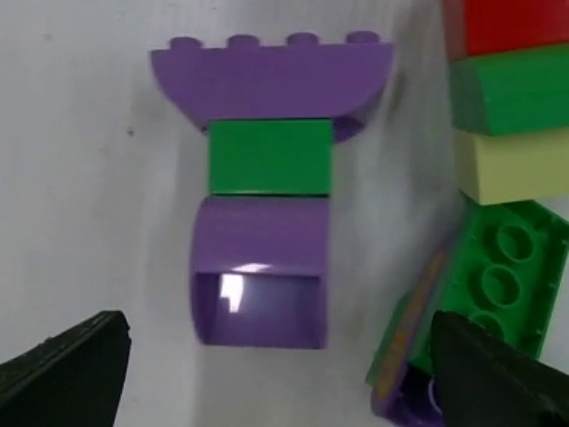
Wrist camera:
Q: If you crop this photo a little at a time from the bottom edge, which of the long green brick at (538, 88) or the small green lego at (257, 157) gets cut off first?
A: The small green lego.
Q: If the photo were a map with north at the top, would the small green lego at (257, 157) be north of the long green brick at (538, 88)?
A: No.
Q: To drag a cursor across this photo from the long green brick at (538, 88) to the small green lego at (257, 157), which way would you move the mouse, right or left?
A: Left.
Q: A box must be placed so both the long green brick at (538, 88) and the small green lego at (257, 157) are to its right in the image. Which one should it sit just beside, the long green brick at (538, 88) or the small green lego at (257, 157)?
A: The small green lego.
